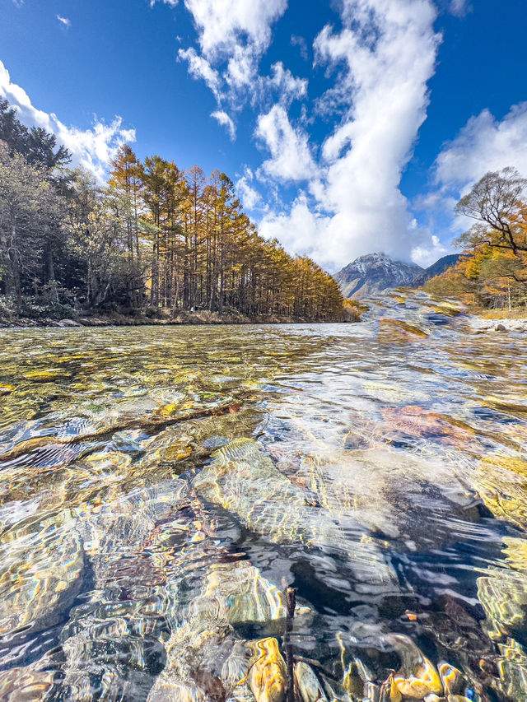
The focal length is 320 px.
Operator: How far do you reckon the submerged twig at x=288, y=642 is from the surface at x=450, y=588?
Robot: 6.6 in
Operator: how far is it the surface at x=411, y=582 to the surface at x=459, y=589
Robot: 1.8 in
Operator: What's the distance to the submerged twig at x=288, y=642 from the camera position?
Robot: 11.7 in
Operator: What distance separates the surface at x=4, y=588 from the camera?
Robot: 12.3 in
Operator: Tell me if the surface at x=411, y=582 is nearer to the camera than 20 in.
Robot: yes
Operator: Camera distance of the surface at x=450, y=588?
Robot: 12.4 in
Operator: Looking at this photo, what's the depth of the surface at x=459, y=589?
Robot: 12.4 in
